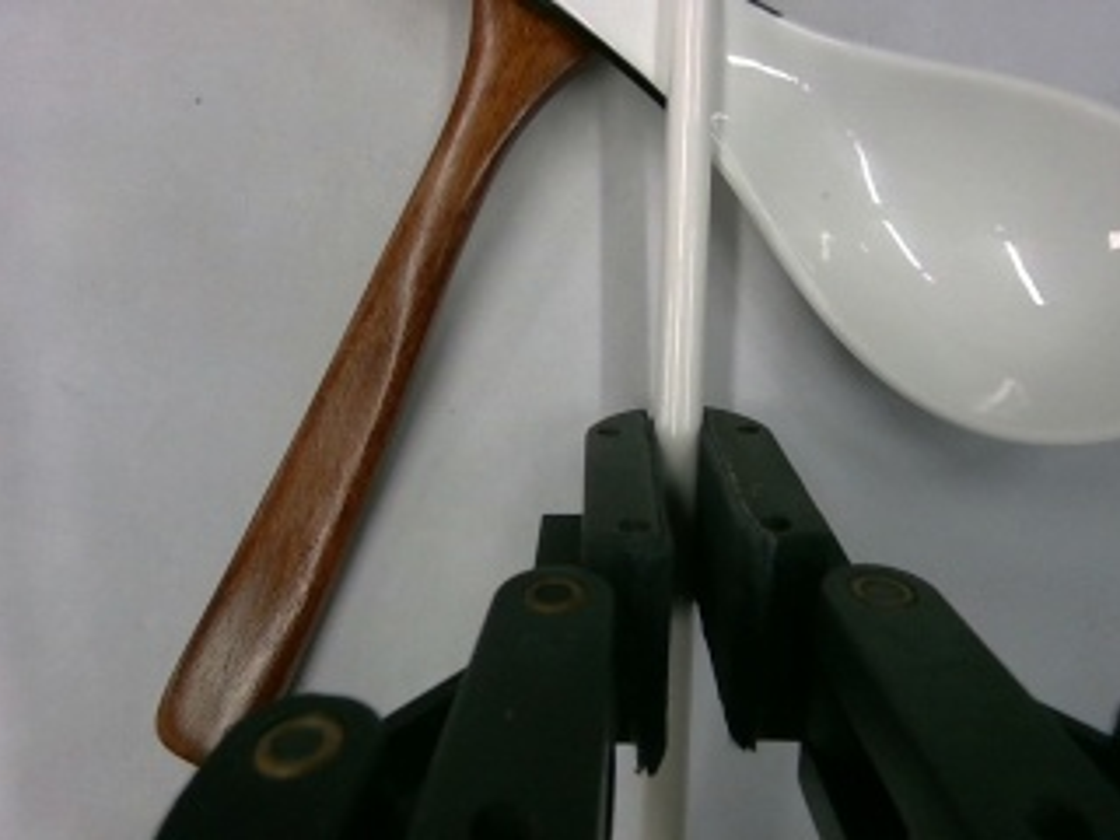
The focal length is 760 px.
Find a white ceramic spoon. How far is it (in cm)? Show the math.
Location: (988, 264)
Opposite edges: (921, 405), (1012, 78)
Span in the image = sqrt((1012 - 921)^2 + (405 - 78)^2) = 339 px
True span: about 4.3 cm
Distance from the camera = focal length * true span / span in the image = 760 * 4.3 / 339 = 9.6 cm
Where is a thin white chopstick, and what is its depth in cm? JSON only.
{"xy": [684, 208], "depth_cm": 8.7}
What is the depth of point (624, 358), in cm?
11.2
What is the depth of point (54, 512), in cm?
12.0
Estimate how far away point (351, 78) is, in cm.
11.4
